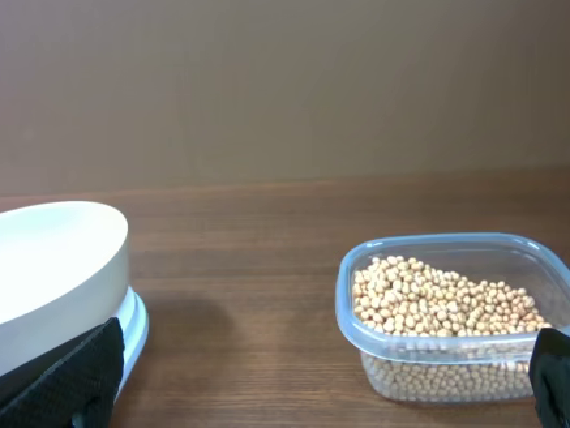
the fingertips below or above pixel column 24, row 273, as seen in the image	Below.
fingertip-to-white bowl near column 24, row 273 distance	0.378 metres.
